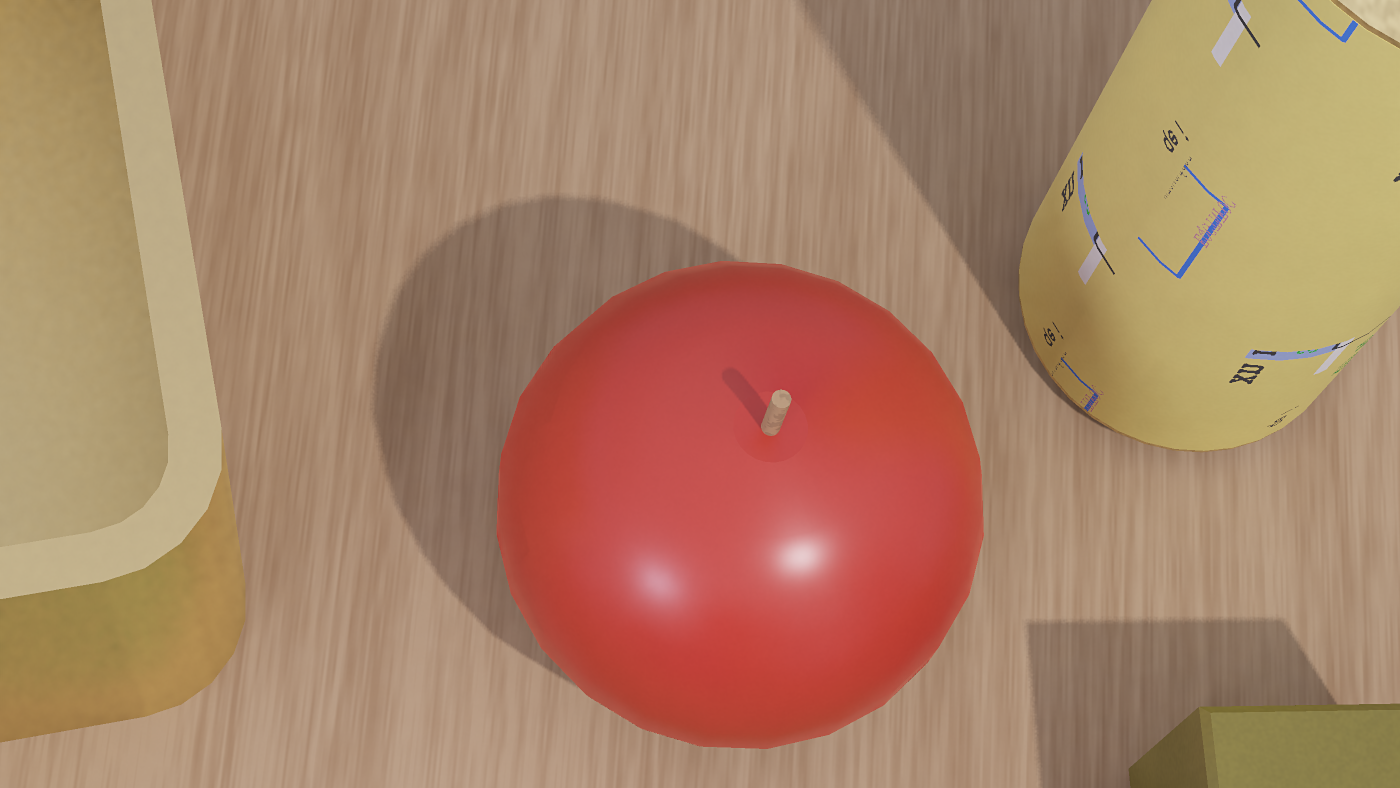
The 3D distance between the point at (756, 342) and the point at (1177, 247) comes to 6.0 centimetres.
The point at (1295, 667) is more remote from the camera than the point at (1237, 13) by 9.0 centimetres.
The distance from the camera to the point at (1177, 247) is 36.4 centimetres.
Taking depth into account, the point at (1237, 13) and the point at (124, 642) are 16.4 centimetres apart.
The point at (756, 342) sits 35.3 centimetres from the camera.
From the viewpoint of this photo, the point at (124, 642) is 35.2 centimetres away.
